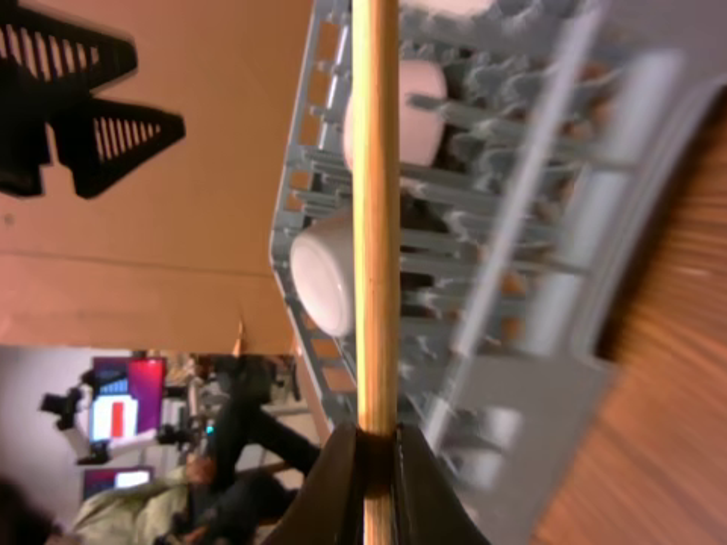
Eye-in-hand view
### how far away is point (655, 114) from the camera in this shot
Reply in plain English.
Point (655, 114) lies at roughly 209 millimetres from the camera.

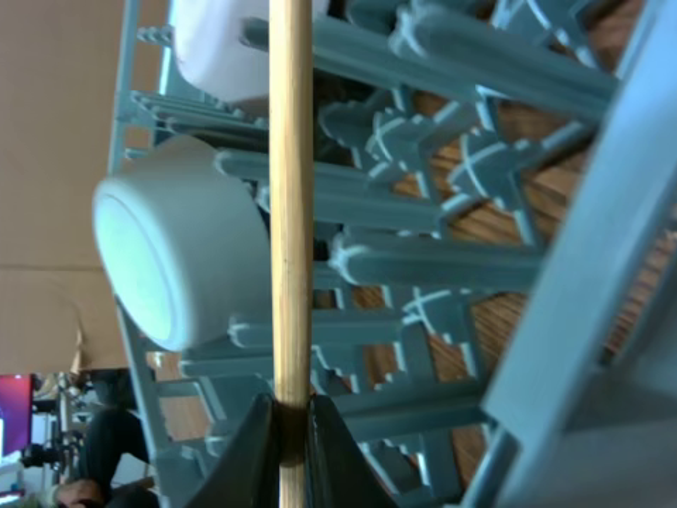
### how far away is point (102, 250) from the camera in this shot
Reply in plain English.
Point (102, 250) lies at roughly 242 millimetres from the camera.

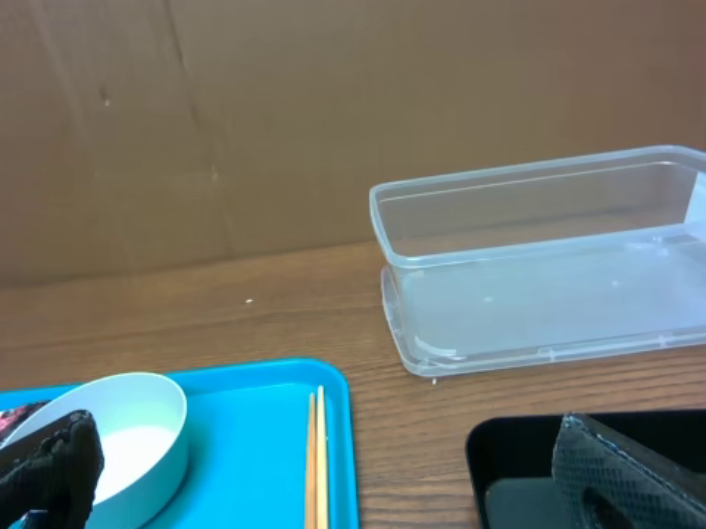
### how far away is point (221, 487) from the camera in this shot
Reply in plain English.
Point (221, 487) lies at roughly 306 millimetres from the camera.

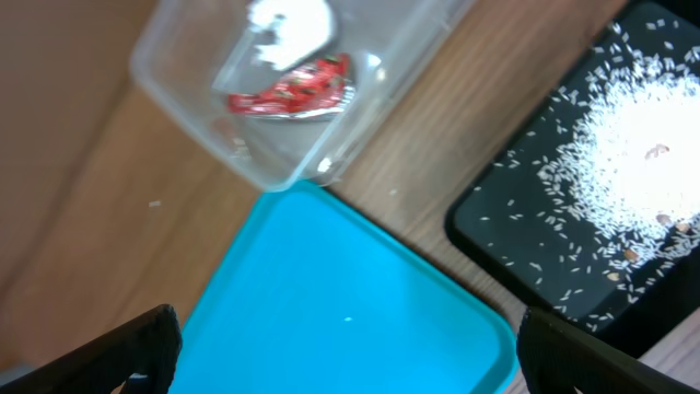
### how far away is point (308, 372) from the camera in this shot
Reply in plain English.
Point (308, 372) lies at roughly 394 millimetres from the camera.

